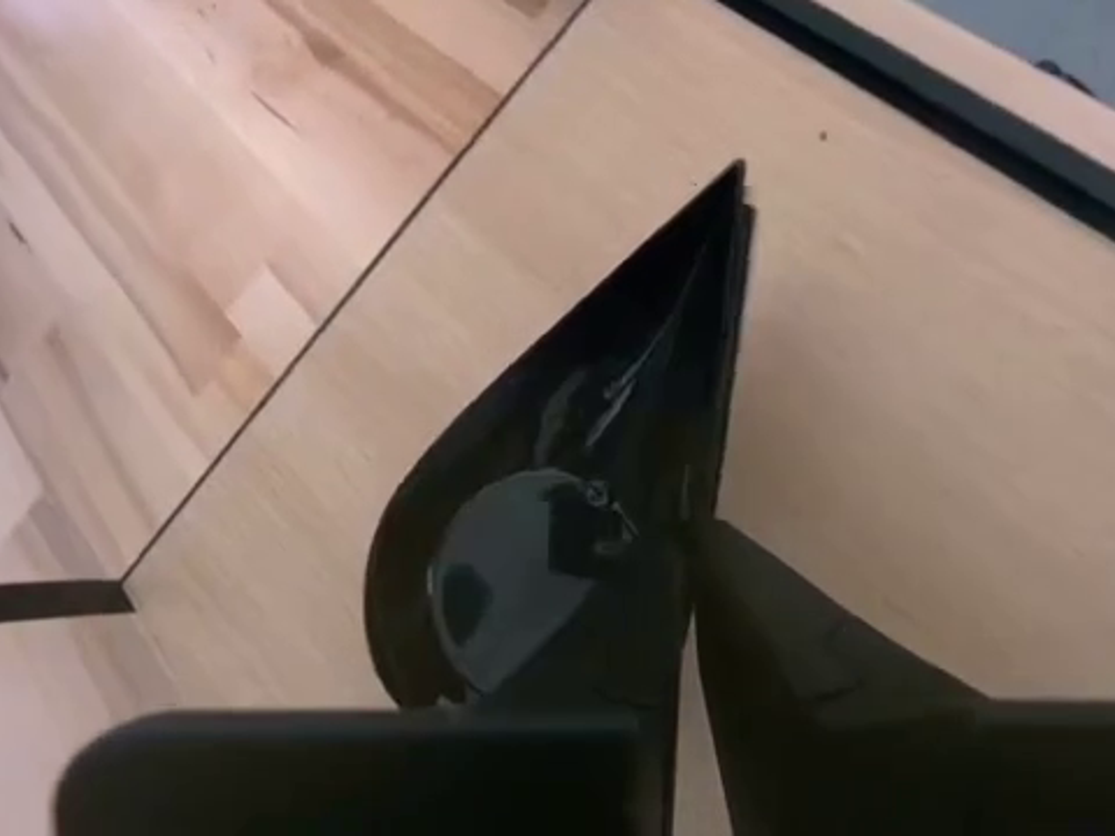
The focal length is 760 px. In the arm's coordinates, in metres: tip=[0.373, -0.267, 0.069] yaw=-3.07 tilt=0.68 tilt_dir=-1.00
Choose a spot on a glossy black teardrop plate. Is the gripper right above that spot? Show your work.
Glossy black teardrop plate: at (554, 486)
Spot straight below the gripper: (736, 561)
Offset right in the picture ≈ -0.021 m
Offset up in the picture ≈ 0.011 m
Picture right, in the arm's axes = (cos(yaw), sin(yaw)) = (cos(-3.07), sin(-3.07)) = (-0.997, -0.072)
Picture up, in the arm's axes = (-sin(yaw), cos(yaw)) = (0.072, -0.997)
Move = offset right × picture right + offset up × picture up = -0.021 × (-0.997, -0.072) + 0.011 × (0.072, -0.997) = (0.022, -0.009) m
Target = tip + move = (0.373, -0.267) + (0.022, -0.009) = (0.395, -0.276) m
Length of the move = √(0.022² + (-0.009)²) = 0.024 m
Lined up (within 0.02 m)? 0.024 ≥ 0.02, so no
